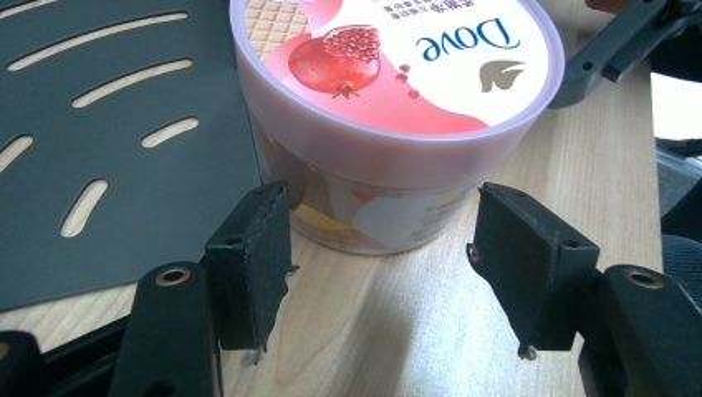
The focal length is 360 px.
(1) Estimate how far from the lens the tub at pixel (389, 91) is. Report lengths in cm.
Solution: 8.8 centimetres
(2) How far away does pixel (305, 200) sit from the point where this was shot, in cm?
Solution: 10.0 centimetres
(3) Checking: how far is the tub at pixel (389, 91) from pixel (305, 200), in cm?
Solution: 3.7 centimetres
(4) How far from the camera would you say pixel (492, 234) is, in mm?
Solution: 94 millimetres
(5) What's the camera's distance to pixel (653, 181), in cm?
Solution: 17.9 centimetres
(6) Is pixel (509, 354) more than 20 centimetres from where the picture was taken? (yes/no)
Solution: no
